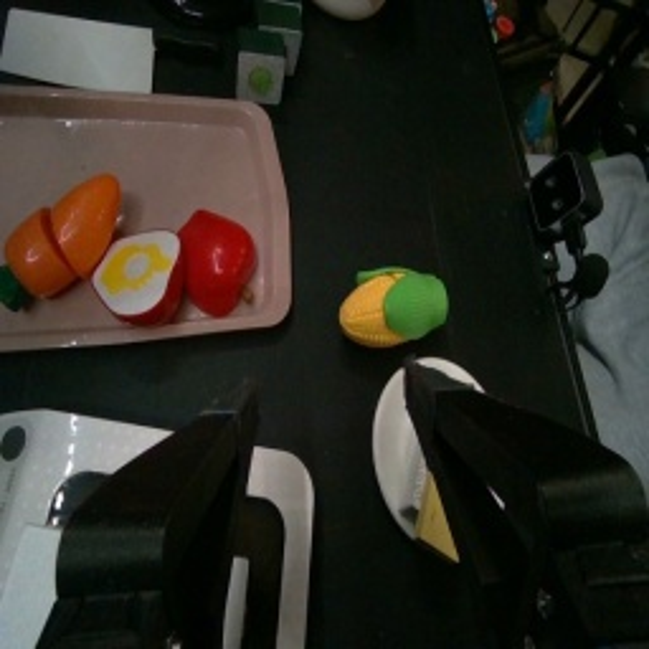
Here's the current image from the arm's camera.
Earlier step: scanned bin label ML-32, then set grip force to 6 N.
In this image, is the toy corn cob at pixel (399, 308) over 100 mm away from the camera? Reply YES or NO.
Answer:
YES
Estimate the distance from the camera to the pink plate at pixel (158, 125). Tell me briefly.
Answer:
That's 327 mm.
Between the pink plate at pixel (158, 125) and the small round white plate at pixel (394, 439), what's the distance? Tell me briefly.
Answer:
It comes to 268 mm.
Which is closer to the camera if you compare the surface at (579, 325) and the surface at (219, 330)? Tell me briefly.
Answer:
The surface at (219, 330) is closer.
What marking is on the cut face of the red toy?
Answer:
It has a yellow patch on a white background.
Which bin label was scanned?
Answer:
ML-32
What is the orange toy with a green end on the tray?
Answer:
Carrot
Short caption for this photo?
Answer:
Toy food on a black table
